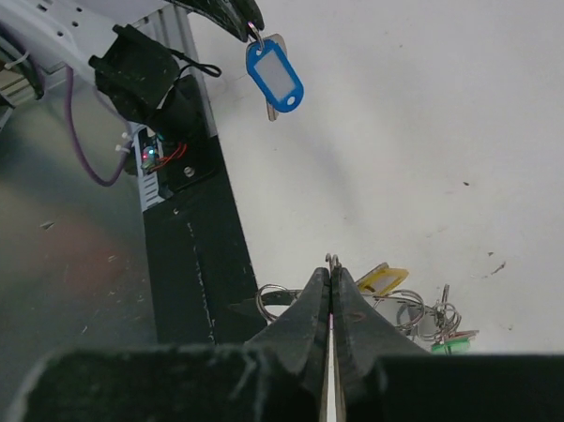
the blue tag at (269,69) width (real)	20 mm
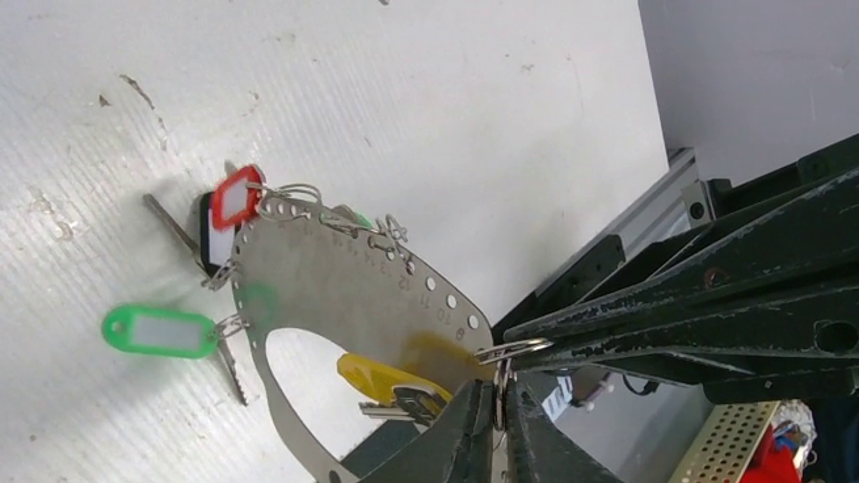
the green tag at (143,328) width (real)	22 mm
